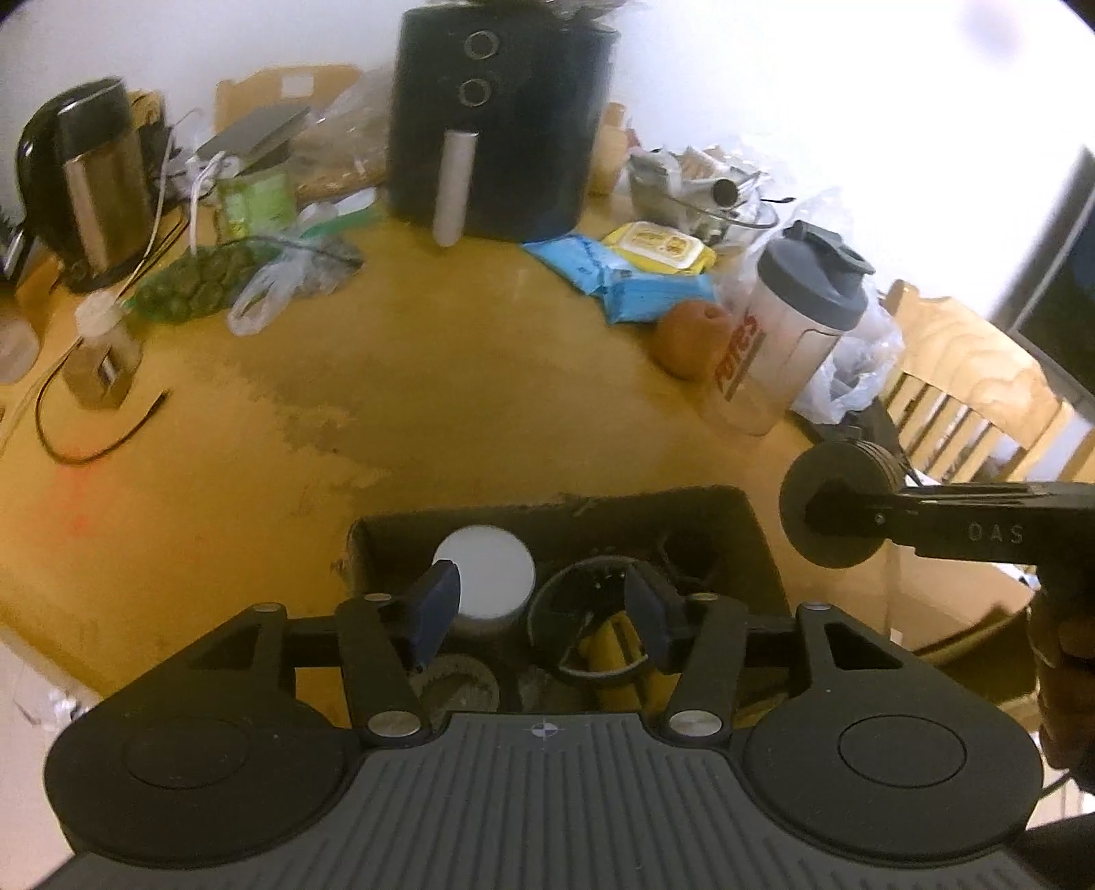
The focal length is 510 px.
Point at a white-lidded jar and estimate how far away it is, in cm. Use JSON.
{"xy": [485, 572], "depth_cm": 25.3}
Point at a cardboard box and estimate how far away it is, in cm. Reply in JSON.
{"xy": [745, 541], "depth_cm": 29.6}
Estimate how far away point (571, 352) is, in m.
0.472
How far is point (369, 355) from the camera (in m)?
0.427
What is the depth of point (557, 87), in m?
0.431
